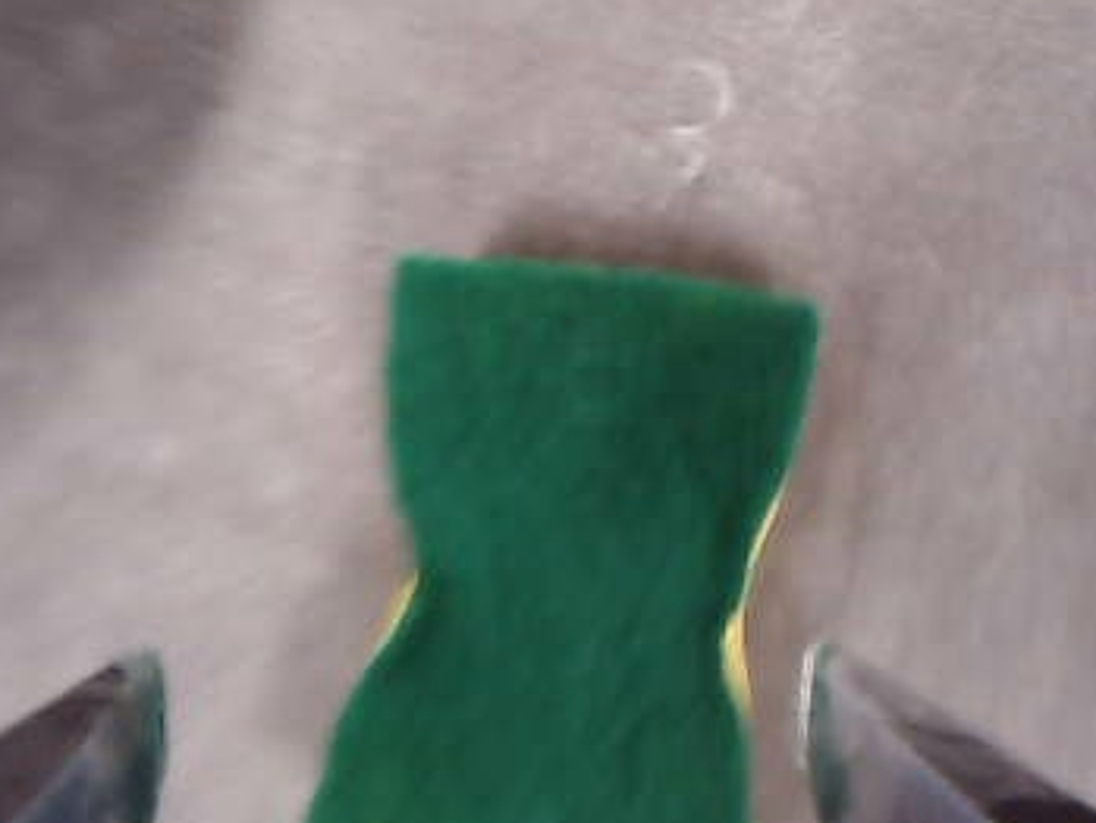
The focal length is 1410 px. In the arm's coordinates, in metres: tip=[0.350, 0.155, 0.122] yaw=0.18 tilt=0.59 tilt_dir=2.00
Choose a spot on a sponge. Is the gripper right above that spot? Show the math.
Sponge: pixel (538, 771)
Going straight down, the gripper lands at: (571, 694)
Gap right in the picture ≈ -0.005 m
Gap up in the picture ≈ -0.011 m
Picture right, in the arm's axes = (cos(yaw), sin(yaw)) = (cos(0.18), sin(0.18)) = (0.984, 0.179)
Picture up, in the arm's axes = (-sin(yaw), cos(yaw)) = (-0.179, 0.984)
Move = gap right * picture right + gap up * picture up = -0.005 * (0.984, 0.179) + (-0.011) * (-0.179, 0.984) = (-0.003, -0.012) m
Goal = tip + move = (0.350, 0.155) + (-0.003, -0.012) = (0.347, 0.143) m
Distance to move = sqrt((-0.003)^2 + (-0.012)^2) = 0.012 m
Lined up (within 0.02 m)? 0.012 < 0.02, so yes
